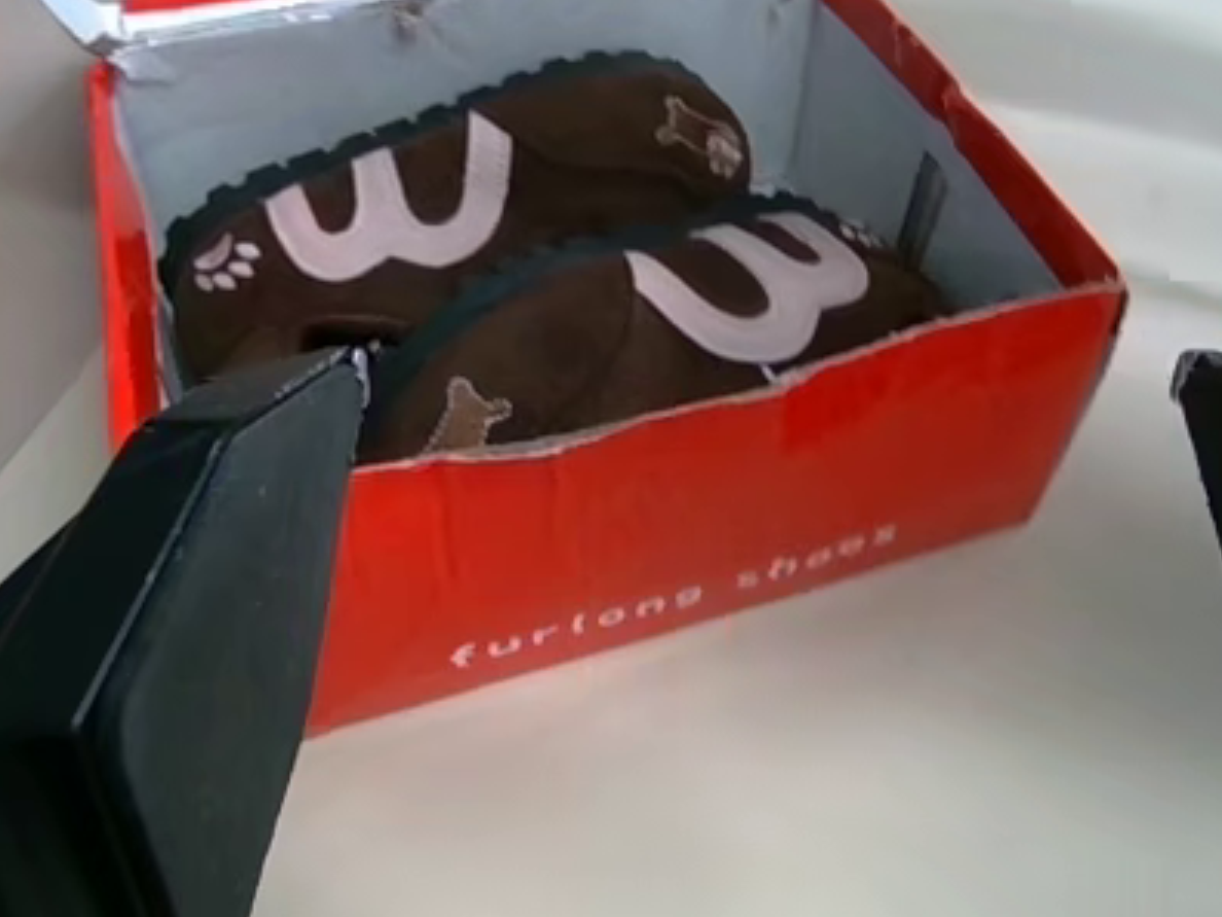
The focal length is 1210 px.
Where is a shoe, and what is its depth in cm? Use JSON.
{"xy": [344, 245], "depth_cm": 27.5}
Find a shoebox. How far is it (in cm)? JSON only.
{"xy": [495, 563], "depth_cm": 23.3}
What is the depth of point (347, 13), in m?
0.30
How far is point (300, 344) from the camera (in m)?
0.27
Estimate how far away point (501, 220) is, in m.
0.29
